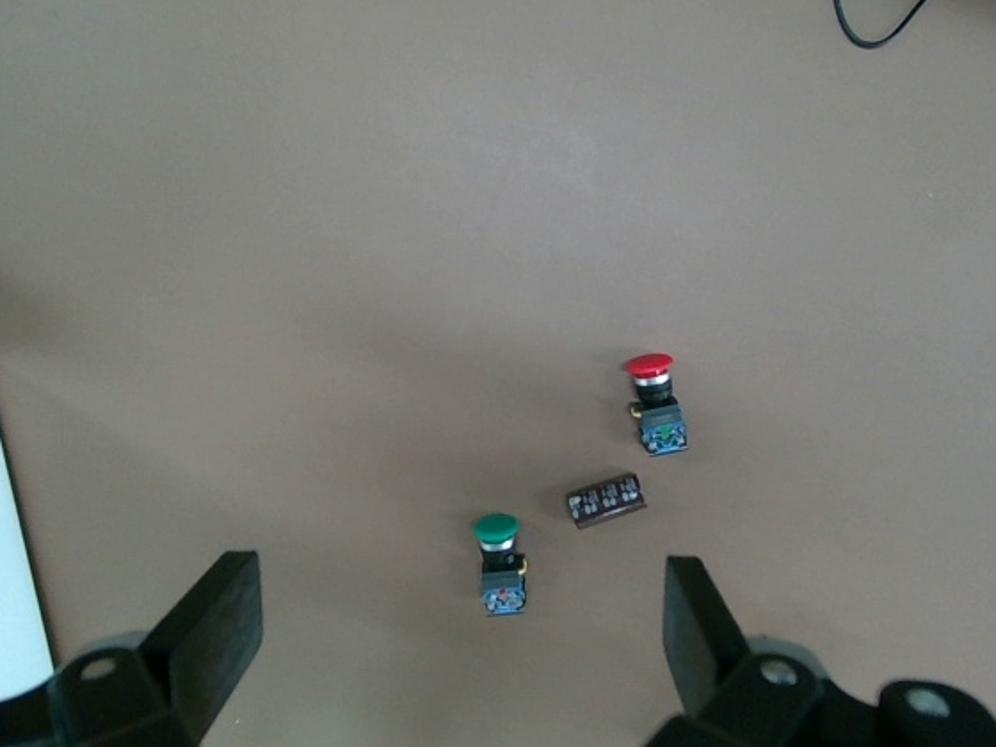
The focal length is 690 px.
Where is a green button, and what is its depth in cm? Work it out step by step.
Pixel: (497, 529)
Edges: (473, 529), (518, 529)
Apparent span = 518 - 473 = 45 px
Real span ≈ 3.8 cm
Distance = focal length × real span / apparent span = 690 × 3.8 / 45 = 58.3 cm
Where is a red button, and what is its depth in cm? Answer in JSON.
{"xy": [650, 365], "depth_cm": 55.5}
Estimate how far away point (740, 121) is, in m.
0.554
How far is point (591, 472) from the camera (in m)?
0.591
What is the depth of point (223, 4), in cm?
56.1
